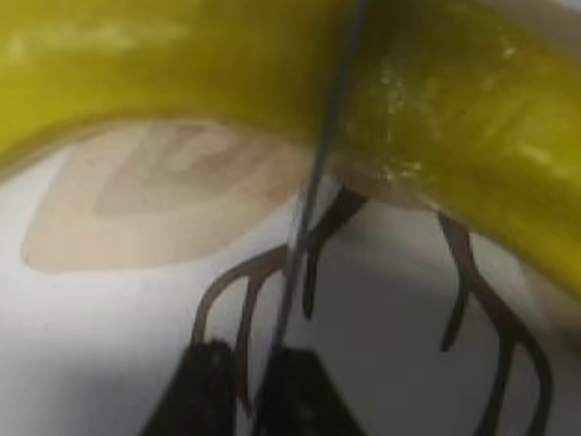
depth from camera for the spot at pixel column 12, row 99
Approximately 0.147 m
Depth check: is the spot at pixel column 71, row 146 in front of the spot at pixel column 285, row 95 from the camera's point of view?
No
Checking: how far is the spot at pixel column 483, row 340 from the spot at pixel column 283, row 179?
Approximately 0.048 m
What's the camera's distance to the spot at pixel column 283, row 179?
Approximately 0.175 m
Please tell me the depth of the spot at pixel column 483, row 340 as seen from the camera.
Approximately 0.177 m
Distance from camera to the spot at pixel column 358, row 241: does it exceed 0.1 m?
Yes
